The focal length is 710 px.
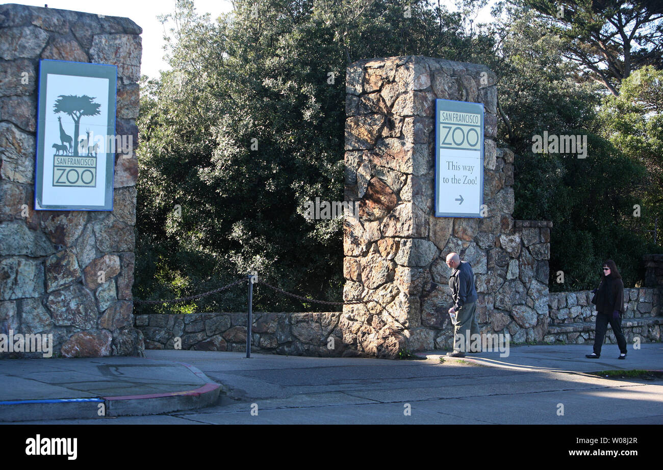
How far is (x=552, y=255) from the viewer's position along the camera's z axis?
17141mm

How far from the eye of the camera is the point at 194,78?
17578 millimetres

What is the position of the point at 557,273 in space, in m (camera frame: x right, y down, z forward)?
(5.39, 0.92, 16.94)

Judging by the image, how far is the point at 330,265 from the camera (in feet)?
53.8

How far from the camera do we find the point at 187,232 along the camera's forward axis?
1773 cm

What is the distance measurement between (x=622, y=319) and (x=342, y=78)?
8.70m

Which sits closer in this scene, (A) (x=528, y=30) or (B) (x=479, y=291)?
(B) (x=479, y=291)

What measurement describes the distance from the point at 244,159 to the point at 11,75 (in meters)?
6.55

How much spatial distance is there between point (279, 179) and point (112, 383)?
8306mm

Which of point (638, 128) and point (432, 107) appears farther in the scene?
point (638, 128)

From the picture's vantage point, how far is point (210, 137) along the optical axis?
16922mm

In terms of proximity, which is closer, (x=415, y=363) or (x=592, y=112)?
(x=415, y=363)

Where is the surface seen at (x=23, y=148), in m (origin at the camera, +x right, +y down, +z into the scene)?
(-4.32, -1.22, 9.95)

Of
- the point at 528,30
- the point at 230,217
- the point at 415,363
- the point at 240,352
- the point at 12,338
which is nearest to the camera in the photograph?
the point at 12,338

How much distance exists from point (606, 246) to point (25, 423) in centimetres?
1517

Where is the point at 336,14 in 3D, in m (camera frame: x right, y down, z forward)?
(0.12, -5.00, 16.03)

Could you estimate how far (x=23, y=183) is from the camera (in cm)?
995

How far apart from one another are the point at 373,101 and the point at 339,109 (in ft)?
9.50

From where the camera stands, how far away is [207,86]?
1711 cm

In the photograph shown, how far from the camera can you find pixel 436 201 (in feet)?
41.1

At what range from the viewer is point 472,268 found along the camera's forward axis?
1319 centimetres

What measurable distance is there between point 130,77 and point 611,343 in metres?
11.8

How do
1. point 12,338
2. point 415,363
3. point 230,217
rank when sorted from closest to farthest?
1. point 12,338
2. point 415,363
3. point 230,217
